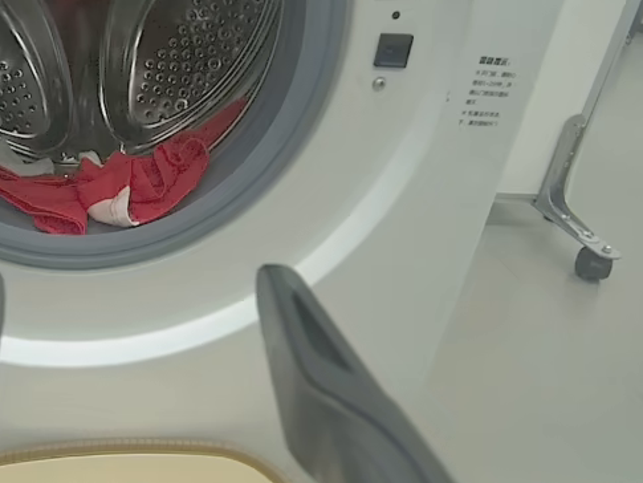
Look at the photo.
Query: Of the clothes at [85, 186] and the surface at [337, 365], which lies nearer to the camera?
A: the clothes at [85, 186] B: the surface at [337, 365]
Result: B
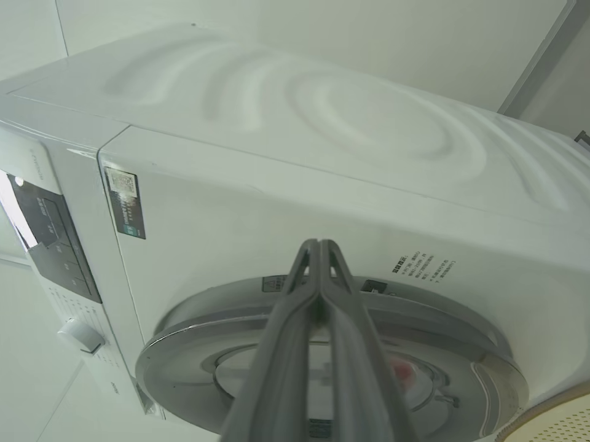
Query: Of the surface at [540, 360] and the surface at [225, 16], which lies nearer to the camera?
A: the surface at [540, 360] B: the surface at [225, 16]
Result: A
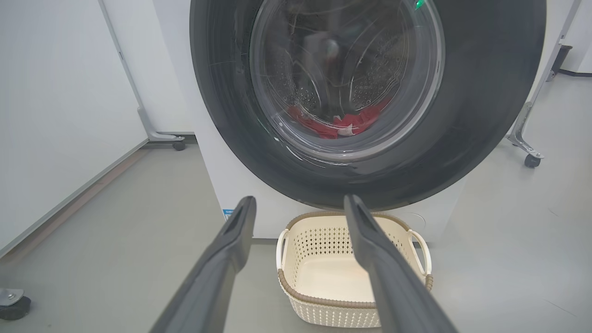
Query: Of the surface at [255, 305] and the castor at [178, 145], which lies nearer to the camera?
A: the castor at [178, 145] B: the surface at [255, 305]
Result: B
